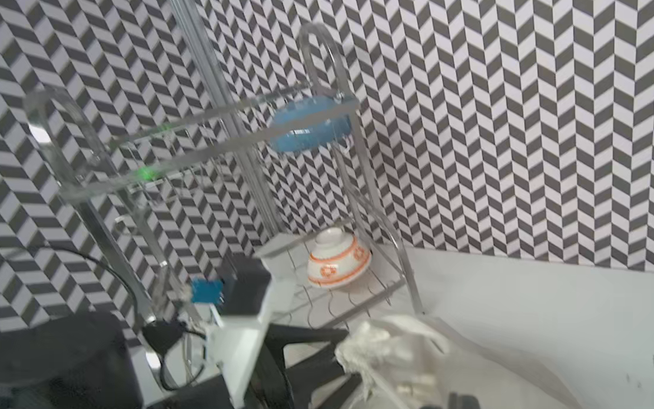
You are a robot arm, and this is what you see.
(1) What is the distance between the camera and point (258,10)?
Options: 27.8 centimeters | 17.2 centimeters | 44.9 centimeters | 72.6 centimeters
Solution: 72.6 centimeters
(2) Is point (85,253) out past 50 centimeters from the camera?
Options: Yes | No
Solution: Yes
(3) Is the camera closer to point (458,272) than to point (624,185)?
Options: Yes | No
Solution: No
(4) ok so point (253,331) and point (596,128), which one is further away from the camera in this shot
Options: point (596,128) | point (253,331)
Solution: point (596,128)
